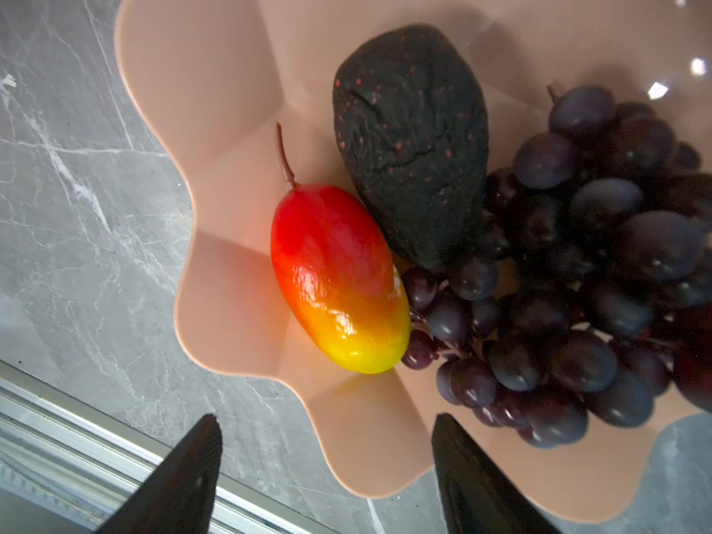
Input: Which is closer to where the photo was taken from, the avocado @ (x=411, y=143) or pixel (x=516, y=54)? Use a full sentence.
Output: The nearer to the camera, of the avocado @ (x=411, y=143) and pixel (x=516, y=54), is the avocado @ (x=411, y=143).
Input: How distant is the avocado @ (x=411, y=143) from the red-yellow mango @ (x=337, y=277)? A rough figure will do. Use a full sentence.
Output: The actual distance between the red-yellow mango @ (x=337, y=277) and the avocado @ (x=411, y=143) is close to 2 inches.
Input: Depth of pixel (x=558, y=489) from the viewer? A rough figure will do. Use a full sentence.
Output: Pixel (x=558, y=489) is at a depth of 5 inches.
Input: I want the one farther from the camera, pixel (x=251, y=472) or pixel (x=176, y=50). Use a full sentence.
Output: Between pixel (x=251, y=472) and pixel (x=176, y=50), the more distant from the lens is pixel (x=251, y=472).
Input: Please report the distance between the lens and the peach bowl @ (x=200, y=92). A rough figure will do. Use a full sentence.
Output: Seen from the camera, the peach bowl @ (x=200, y=92) lies at a depth of 4 inches.
Input: Pixel (x=115, y=374) or the red-yellow mango @ (x=337, y=277), farther from camera? Use a full sentence.
Output: As for pixel (x=115, y=374) and the red-yellow mango @ (x=337, y=277), the farther away is pixel (x=115, y=374).
Input: What's the camera's distance to pixel (x=207, y=22)? A rough figure will do. Use a full sentence.
Output: Measured from the camera, pixel (x=207, y=22) is 3 inches away.
